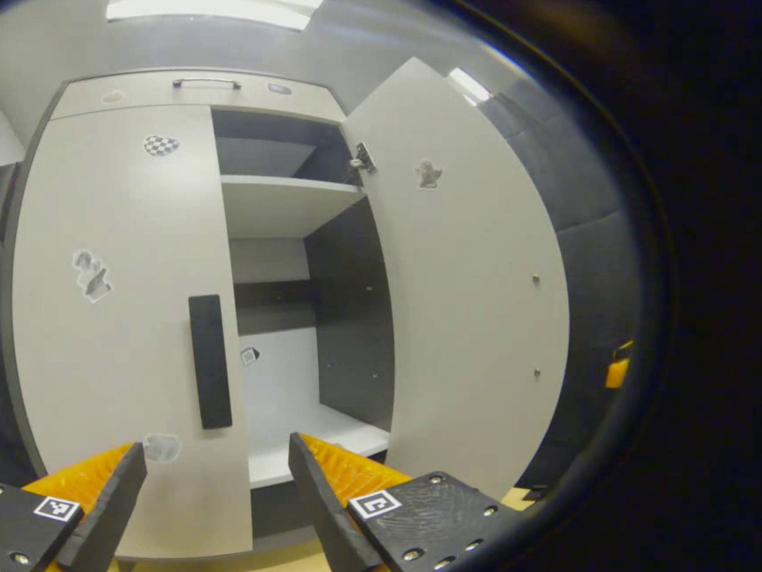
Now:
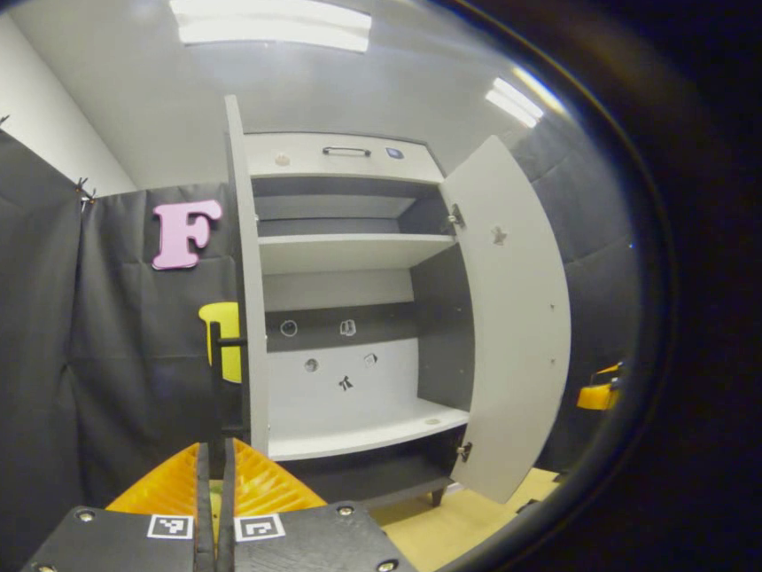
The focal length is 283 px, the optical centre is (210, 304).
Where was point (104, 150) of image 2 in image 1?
[5, 131]
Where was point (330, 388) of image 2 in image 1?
hidden
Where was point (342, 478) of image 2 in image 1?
hidden
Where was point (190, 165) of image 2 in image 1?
hidden
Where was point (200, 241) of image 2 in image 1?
hidden
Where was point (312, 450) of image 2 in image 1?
hidden
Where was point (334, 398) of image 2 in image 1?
hidden
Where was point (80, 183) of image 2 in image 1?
out of view
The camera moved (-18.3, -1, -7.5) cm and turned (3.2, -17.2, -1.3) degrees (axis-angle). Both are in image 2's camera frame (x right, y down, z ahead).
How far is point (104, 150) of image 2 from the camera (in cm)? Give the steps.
Match in image 1: (5, 131)
Lens distortion: too large to triangulate
Depth ≈ 192.4 cm
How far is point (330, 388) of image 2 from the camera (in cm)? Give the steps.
Match in image 1: hidden, so can't triangulate
Depth ≈ 64.9 cm
